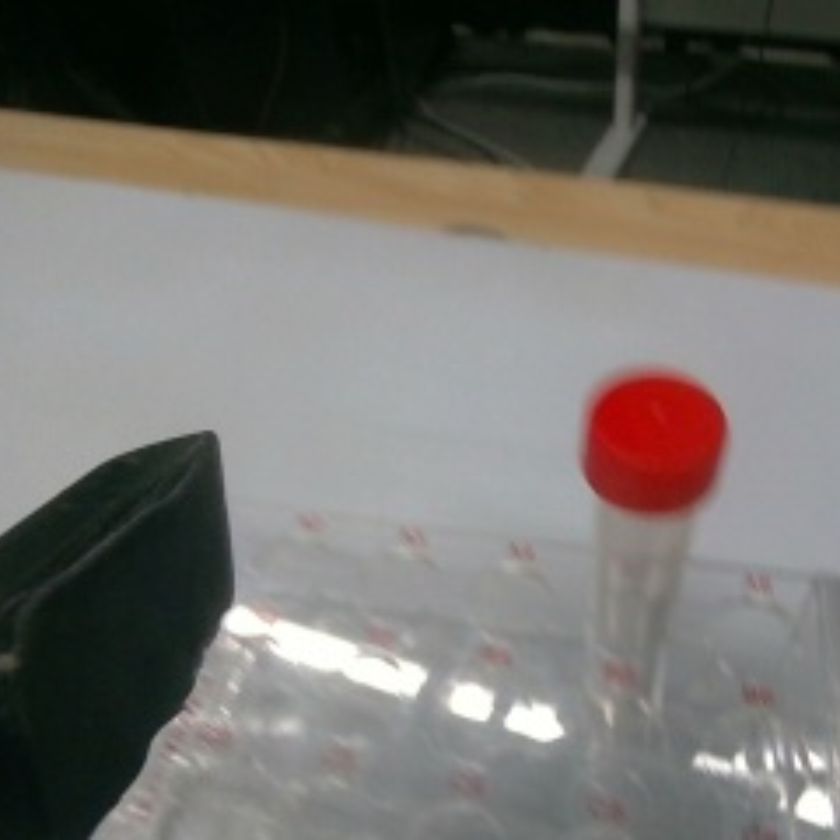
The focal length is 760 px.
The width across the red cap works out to 2 cm.
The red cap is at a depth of 11 cm.
